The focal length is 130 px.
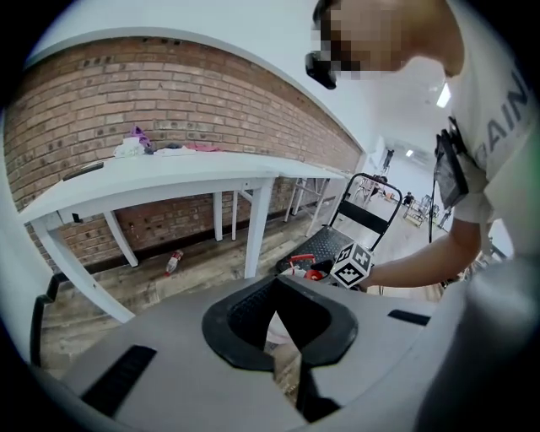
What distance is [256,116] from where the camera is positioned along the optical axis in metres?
0.844

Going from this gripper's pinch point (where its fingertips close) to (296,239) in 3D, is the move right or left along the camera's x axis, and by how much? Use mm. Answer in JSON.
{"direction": "right", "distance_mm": 262}

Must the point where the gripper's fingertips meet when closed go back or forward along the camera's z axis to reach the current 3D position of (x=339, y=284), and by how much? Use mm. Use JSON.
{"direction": "forward", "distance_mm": 173}

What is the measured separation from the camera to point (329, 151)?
1793mm

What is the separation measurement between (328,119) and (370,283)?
1.925m

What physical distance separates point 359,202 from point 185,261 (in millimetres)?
4182

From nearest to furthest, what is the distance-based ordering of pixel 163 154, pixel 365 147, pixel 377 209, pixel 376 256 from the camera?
pixel 163 154, pixel 376 256, pixel 365 147, pixel 377 209

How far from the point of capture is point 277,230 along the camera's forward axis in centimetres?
142.5

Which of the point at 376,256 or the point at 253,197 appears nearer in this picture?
the point at 253,197

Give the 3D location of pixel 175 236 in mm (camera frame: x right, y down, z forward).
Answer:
(-769, 174, 869)

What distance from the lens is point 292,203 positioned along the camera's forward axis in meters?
1.767

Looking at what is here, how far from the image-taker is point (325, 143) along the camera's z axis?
1619 millimetres

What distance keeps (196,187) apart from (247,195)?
0.506 m

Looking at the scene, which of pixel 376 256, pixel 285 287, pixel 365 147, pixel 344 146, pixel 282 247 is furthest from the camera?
pixel 365 147

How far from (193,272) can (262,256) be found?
0.560 meters

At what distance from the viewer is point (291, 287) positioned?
0.085 meters

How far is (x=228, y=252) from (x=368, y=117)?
3.508 m

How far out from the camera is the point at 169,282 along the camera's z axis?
669 mm

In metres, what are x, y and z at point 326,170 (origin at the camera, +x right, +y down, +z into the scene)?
(0.614, -0.501, 1.319)

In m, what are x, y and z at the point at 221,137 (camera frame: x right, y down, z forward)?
(-0.347, -0.531, 0.772)

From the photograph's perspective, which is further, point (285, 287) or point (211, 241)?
point (211, 241)

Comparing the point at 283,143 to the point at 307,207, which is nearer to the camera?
the point at 283,143

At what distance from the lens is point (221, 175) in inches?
12.72

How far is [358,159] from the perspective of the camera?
3033 mm

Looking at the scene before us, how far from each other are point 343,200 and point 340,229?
79.0cm

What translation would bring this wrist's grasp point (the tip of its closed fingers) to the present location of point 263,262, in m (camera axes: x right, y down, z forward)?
(-0.075, 0.343, 0.906)

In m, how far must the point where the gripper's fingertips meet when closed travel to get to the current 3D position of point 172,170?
0.352
